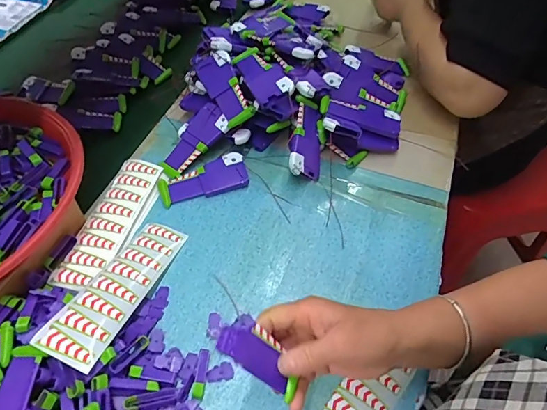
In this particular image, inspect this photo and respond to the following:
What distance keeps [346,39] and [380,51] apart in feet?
0.326

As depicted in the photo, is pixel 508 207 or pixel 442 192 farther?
pixel 508 207

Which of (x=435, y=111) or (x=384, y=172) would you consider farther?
(x=435, y=111)

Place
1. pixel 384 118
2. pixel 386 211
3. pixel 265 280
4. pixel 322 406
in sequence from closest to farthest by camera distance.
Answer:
pixel 322 406 < pixel 265 280 < pixel 386 211 < pixel 384 118

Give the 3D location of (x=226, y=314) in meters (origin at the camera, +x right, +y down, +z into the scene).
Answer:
(-0.052, 0.119, 0.449)

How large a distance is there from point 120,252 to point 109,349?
0.404ft

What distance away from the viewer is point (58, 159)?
0.495m

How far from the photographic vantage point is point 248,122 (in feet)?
1.907

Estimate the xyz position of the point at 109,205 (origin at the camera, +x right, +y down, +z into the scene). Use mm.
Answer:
(-206, 0, 518)

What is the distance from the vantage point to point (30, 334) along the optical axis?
39.5cm

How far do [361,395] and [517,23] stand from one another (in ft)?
1.948

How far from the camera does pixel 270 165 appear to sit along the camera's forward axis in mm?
589

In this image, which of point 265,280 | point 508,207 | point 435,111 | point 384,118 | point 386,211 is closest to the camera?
point 265,280

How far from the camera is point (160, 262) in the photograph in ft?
1.552

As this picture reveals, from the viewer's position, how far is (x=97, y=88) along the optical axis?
667 millimetres

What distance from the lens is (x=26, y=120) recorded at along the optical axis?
1.734ft

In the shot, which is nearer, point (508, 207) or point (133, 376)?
point (133, 376)

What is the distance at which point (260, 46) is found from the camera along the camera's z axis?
62.8cm

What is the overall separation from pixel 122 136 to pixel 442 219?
0.479 metres

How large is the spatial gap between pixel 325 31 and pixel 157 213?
47.8cm

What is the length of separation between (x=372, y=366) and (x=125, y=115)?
53.2cm

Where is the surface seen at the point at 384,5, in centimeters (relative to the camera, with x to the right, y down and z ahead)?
(21.2, -38.1, 79.2)

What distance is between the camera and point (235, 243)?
0.507 meters
